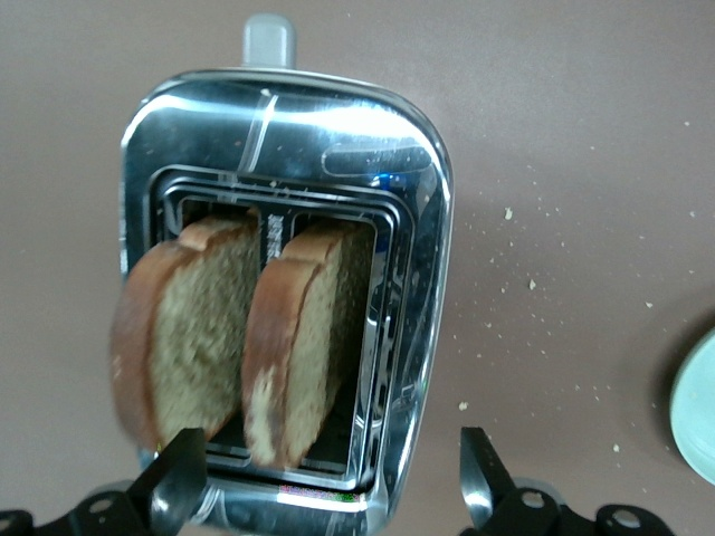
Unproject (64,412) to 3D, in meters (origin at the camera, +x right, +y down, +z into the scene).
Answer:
(-0.319, 0.150, 0.460)

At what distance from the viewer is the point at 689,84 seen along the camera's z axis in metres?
0.315

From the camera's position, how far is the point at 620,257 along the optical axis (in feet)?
1.171

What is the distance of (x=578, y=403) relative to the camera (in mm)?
399

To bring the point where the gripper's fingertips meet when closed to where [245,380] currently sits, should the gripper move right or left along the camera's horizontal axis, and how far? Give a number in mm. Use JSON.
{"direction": "left", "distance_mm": 33}

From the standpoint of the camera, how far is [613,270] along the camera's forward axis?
36.1cm

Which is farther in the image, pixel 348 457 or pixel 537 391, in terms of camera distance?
pixel 537 391

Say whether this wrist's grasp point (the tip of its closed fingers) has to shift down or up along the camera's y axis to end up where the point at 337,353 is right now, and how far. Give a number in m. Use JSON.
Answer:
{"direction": "up", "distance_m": 0.022}

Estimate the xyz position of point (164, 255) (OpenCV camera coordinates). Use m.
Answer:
(-0.079, -0.007, 0.173)

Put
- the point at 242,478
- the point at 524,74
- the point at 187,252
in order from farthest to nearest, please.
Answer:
the point at 524,74, the point at 242,478, the point at 187,252

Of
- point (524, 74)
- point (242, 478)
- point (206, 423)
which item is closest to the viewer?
point (206, 423)

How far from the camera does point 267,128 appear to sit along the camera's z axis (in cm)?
17.6

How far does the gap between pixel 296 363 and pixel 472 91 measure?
0.864 ft

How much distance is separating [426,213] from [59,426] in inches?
19.46

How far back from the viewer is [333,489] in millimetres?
233

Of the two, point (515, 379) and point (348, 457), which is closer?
point (348, 457)

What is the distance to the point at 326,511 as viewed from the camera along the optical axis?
23.3 cm

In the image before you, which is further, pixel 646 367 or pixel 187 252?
pixel 646 367

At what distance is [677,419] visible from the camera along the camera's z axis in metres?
0.379

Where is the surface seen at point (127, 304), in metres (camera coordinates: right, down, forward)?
(-0.089, 0.012, 0.164)

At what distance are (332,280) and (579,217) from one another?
25.4 centimetres

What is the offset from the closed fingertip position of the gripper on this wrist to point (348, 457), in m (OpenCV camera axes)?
(0.003, 0.035, 0.064)

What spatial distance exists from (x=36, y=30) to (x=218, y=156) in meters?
0.298

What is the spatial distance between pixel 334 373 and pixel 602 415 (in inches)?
12.32

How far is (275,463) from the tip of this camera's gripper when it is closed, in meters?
0.033

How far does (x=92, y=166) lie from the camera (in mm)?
375

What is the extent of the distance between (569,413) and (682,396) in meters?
0.093
